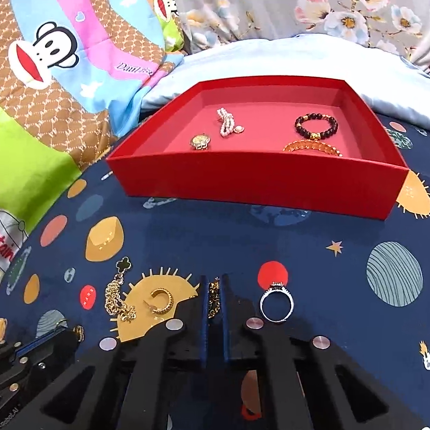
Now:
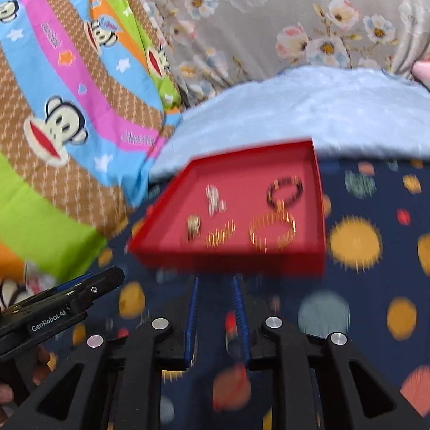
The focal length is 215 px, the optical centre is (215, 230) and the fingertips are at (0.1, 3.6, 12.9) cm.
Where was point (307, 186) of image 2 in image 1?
[342, 124]
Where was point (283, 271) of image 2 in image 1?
[332, 203]
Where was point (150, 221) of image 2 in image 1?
[145, 132]
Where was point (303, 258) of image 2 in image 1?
[370, 175]
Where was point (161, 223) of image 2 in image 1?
[157, 139]
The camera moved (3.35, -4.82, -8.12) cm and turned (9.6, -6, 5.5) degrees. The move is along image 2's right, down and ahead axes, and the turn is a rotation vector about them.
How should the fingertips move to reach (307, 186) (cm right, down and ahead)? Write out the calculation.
Same point in image 1: (342, 124)
Lens distortion: too large to triangulate
Estimated depth ≈ 30.0 cm
Right of the camera ≈ 14.0 cm
Down from the camera ≈ -6.6 cm
From the fingertips = (right, down, depth) - fingertips = (14.0, -6.6, 30.0) - (0.1, 3.6, 12.9) = (13.9, -10.2, 17.1) cm
Between the fingers? no
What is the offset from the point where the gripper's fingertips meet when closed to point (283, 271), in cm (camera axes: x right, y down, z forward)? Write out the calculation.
Same point in image 1: (332, 203)
Lens distortion: too large to triangulate
Estimated depth ≈ 20.2 cm
Right of the camera ≈ 6.8 cm
Down from the camera ≈ 4.1 cm
From the fingertips = (right, down, depth) - fingertips = (6.8, 4.1, 20.2) - (0.1, 3.6, 12.9) = (6.7, 0.5, 7.3) cm
Between the fingers? no
